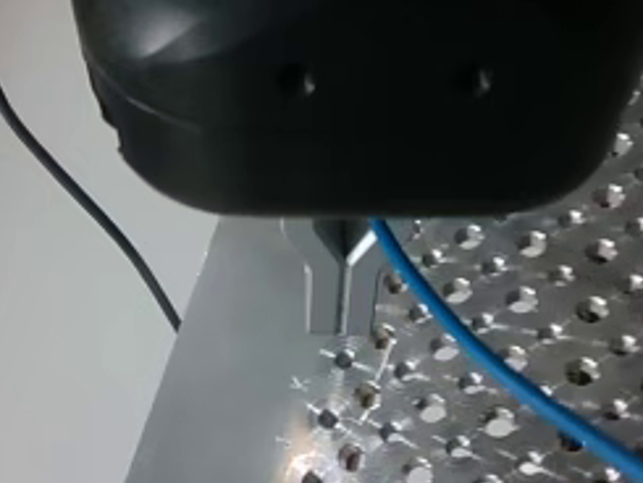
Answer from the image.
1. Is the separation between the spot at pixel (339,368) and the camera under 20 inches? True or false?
true
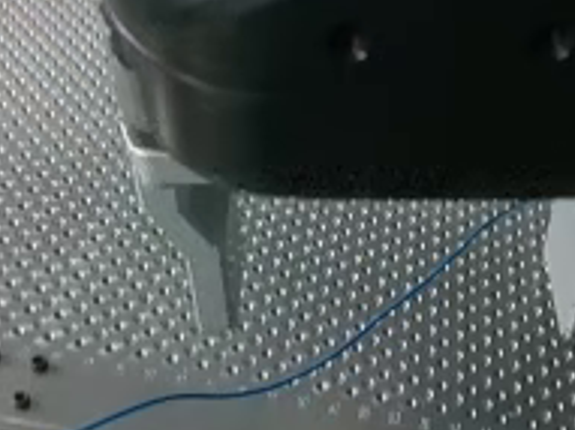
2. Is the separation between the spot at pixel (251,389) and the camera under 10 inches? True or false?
false
